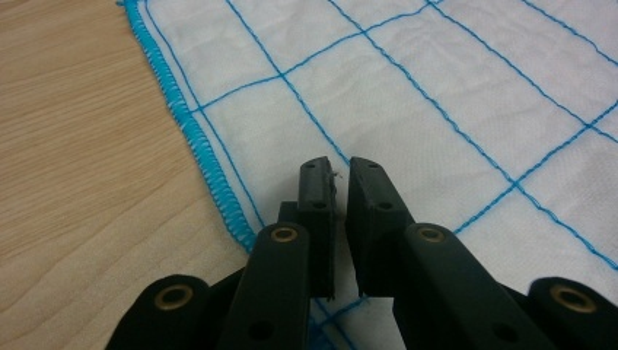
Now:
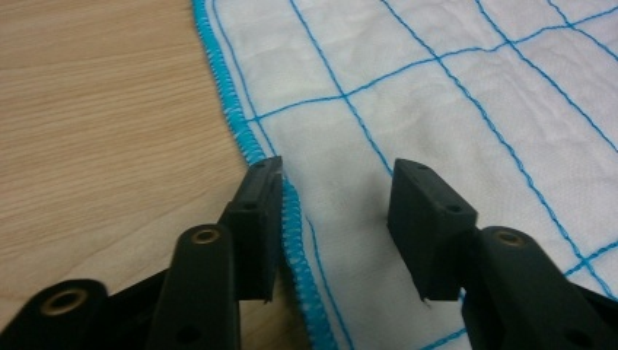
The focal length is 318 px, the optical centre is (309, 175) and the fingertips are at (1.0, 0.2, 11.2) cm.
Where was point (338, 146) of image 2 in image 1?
[279, 124]
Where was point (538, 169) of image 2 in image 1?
[461, 115]
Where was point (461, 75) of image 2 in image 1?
[385, 45]
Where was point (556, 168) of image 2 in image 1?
[478, 110]
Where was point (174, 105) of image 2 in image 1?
[121, 109]
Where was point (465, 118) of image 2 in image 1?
[392, 81]
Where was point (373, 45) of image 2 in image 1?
[305, 25]
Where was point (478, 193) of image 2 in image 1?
[411, 144]
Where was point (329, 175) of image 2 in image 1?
[270, 152]
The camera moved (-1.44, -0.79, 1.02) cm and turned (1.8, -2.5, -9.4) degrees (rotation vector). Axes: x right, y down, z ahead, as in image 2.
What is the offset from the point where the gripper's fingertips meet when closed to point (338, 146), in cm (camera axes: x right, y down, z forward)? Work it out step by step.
In image 1: (279, 124)
Lens distortion: small
With the camera's turn undone = (279, 124) rotated by (-1.8, 2.5, 9.4) degrees = (301, 131)
Shift in x = 301 - 338 = -37 px
Pixels from centre = 301 - 309 = -8 px
Depth = (focal length × move right - pixels from centre × move ahead) / shift = (318 × (-1.44) - (-8) × 1.02) / (-37) = (-457.92 - (-8.16)) / (-37) = -449.76 / (-37) = 12.2 cm
Right of the camera = (x - centre x) × depth / focal length = (338 - 309) × 12.2 / 318 = 1.1 cm
Down from the camera = (y - centre y) × depth / focal length = (146 - 175) × 12.2 / 318 = -1.1 cm
Offset = (right, down, depth) - fingertips = (1.1, -1.1, 12.2) - (1.0, 0.2, 11.2) = (0.1, -1.3, 1.0) cm
Would the fingertips close on that exact spot? maybe
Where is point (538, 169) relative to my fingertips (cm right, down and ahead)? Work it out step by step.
In image 1: (461, 115)
Lens distortion: small
With the camera's turn undone = (461, 115) rotated by (-1.8, 2.5, 9.4) degrees = (485, 151)
Shift in x = 485 - 538 = -53 px
Pixels from centre = 485 - 309 = 176 px
Depth = (focal length × move right - pixels from centre × move ahead) / shift = (318 × (-1.44) - 176 × 1.02) / (-53) = (-457.92 - 179.52) / (-53) = -637.44 / (-53) = 12.0 cm
Right of the camera ≈ 8.8 cm
Down from the camera ≈ -0.2 cm
Offset = (right, down, depth) - fingertips = (8.8, -0.2, 12.0) - (1.0, 0.2, 11.2) = (7.8, -0.4, 0.8) cm
Would the fingertips close on that exact spot? no
